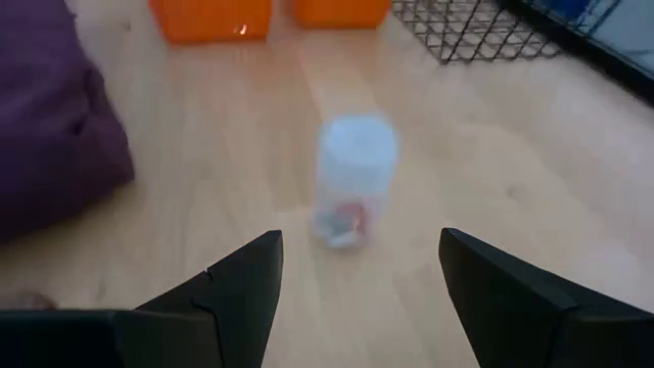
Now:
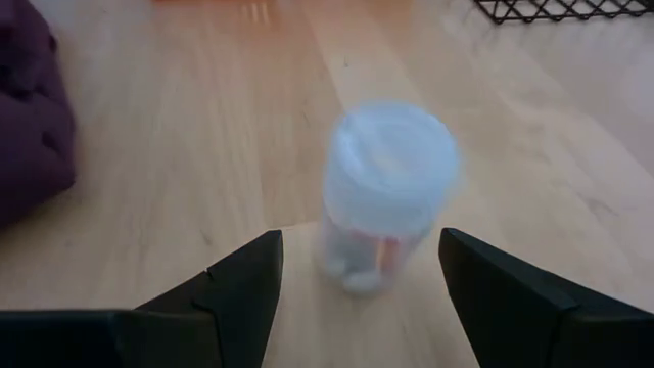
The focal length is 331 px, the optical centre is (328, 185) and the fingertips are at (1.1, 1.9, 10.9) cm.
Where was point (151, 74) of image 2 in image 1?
[174, 99]
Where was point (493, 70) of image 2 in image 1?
[441, 98]
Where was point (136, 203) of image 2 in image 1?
[178, 196]
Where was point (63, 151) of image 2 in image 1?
[124, 154]
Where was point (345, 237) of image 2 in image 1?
[332, 210]
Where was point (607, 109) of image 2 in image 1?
[526, 129]
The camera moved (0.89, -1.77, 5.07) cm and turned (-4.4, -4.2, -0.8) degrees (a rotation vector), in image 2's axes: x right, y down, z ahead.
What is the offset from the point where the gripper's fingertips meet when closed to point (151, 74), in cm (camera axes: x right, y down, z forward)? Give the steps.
Match in image 1: (174, 99)
Lens distortion: small
Corrected for the turn = (174, 99) rotated by (4.4, 4.2, 0.8) degrees = (201, 72)
Shift in x = 201 − 151 = 50 px
Pixels from centre = 201 − 328 = -127 px
Depth = (focal length × move right − pixels from centre × move ahead) / shift = (331 × 0.89 − (-127) × 5.07) / 50 = (294.59 − (-643.89)) / 50 = 938.48 / 50 = 18.8 cm
Right of the camera ≈ -10.2 cm
Down from the camera ≈ -6.4 cm
Offset = (right, down, depth) − fingertips = (-10.2, -6.4, 18.8) − (1.1, 1.9, 10.9) = (-11.3, -8.3, 7.9) cm
Between the fingers? no
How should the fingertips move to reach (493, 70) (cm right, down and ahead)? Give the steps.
Match in image 1: (441, 98)
Lens distortion: small
Corrected for the turn = (441, 98) rotated by (4.4, 4.2, 0.8) degrees = (473, 69)
Shift in x = 473 − 493 = -20 px
Pixels from centre = 473 − 328 = 145 px
Depth = (focal length × move right − pixels from centre × move ahead) / shift = (331 × 0.89 − 145 × 5.07) / (-20) = (294.59 − 735.15) / (-20) = -440.56 / (-20) = 22.0 cm
Right of the camera ≈ 11.1 cm
Down from the camera ≈ -7.8 cm
Offset = (right, down, depth) − fingertips = (11.1, -7.8, 22.0) − (1.1, 1.9, 10.9) = (10.0, -9.7, 11.1) cm
Between the fingers? no
